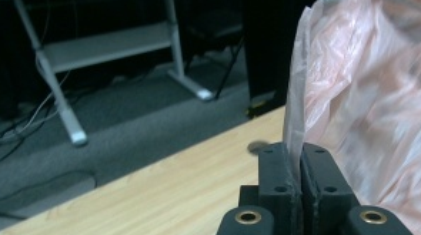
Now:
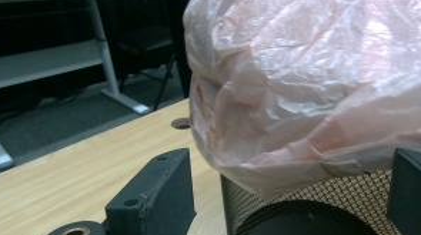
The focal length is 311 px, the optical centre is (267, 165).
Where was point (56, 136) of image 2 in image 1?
[124, 116]
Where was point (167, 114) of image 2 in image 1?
[243, 134]
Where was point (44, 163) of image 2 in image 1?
[125, 185]
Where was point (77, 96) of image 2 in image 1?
[145, 76]
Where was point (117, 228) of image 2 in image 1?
on the gripper
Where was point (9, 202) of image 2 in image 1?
[93, 232]
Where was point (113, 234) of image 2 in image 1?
on the gripper
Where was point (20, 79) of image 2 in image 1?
[98, 59]
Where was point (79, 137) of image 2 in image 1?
[145, 119]
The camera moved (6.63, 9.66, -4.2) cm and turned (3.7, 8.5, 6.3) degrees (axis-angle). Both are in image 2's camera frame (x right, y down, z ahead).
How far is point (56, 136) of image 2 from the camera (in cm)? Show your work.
In image 1: (124, 116)
Lens distortion: small
Corrected for the turn = (124, 116) rotated by (-3.7, -8.5, -6.3) degrees = (61, 153)
Parallax in y = 153 - 136 = 17 px
Pixels from centre = 153 - 165 = -12 px
Depth = (focal length * move down - pixels from centre * move ahead) / parallax = (311 * 9.66 - (-12) * (-4.2)) / 17 = (3004.26 - 50.4) / 17 = 2953.86 / 17 = 173.8 cm
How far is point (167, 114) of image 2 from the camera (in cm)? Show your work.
In image 1: (243, 134)
Lens distortion: small
Corrected for the turn = (243, 134) rotated by (-3.7, -8.5, -6.3) degrees = (194, 159)
Parallax in y = 159 - 114 = 45 px
Pixels from centre = 159 - 165 = -6 px
Depth = (focal length * move down - pixels from centre * move ahead) / parallax = (311 * 9.66 - (-6) * (-4.2)) / 45 = (3004.26 - 25.2) / 45 = 2979.06 / 45 = 66.2 cm
